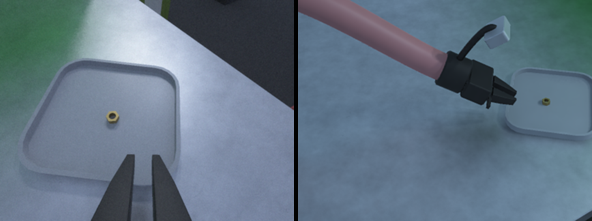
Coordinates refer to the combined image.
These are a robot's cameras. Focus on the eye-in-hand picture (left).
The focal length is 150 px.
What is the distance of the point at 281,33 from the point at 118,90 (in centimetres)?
271.2

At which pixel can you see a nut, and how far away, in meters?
(111, 114), 0.220 meters

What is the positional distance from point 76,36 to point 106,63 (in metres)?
0.120

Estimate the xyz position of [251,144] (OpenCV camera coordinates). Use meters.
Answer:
(0.150, 0.048, 0.215)

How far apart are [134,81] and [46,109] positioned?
142 millimetres

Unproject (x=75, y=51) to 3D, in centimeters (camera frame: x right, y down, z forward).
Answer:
(-14.2, -11.5, 29.6)

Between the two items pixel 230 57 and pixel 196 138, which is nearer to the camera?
pixel 196 138

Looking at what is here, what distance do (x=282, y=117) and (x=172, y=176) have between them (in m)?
0.207

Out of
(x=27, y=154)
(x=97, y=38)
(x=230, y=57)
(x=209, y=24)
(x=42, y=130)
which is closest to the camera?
(x=27, y=154)

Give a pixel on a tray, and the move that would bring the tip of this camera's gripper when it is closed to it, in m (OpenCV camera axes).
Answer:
(86, 128), offset (-0.082, -0.021, 0.068)

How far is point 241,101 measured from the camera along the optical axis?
25.4 centimetres

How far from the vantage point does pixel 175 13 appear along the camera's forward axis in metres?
2.121

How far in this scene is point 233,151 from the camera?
0.683ft

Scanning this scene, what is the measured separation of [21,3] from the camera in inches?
14.92

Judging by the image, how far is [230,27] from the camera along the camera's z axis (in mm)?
2001

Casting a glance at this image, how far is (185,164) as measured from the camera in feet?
0.640

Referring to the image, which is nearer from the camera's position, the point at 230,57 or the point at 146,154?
the point at 146,154

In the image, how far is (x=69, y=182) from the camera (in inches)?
6.98

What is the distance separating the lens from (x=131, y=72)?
0.272 m
